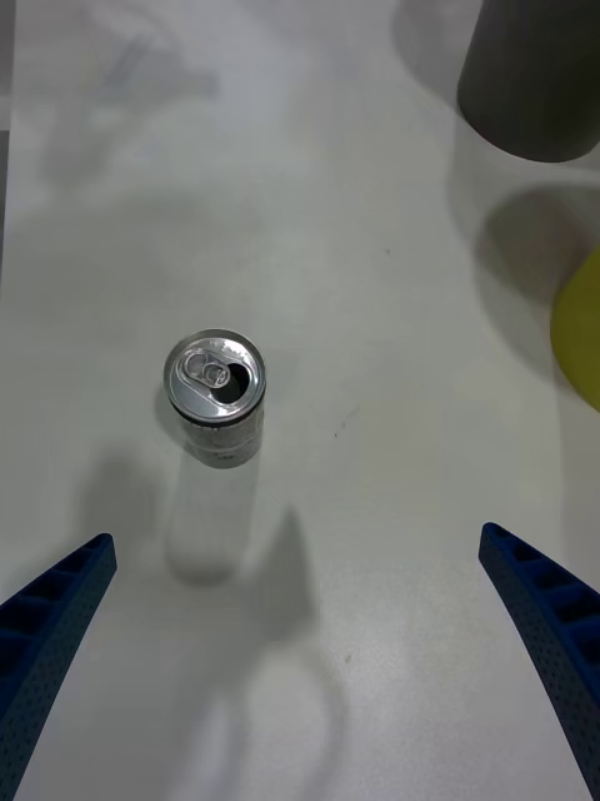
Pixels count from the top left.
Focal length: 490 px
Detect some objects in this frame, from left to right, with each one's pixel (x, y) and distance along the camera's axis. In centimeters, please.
- silver soda can: [215, 379], 24.5 cm
- dark gray cylinder: [529, 84], 41.4 cm

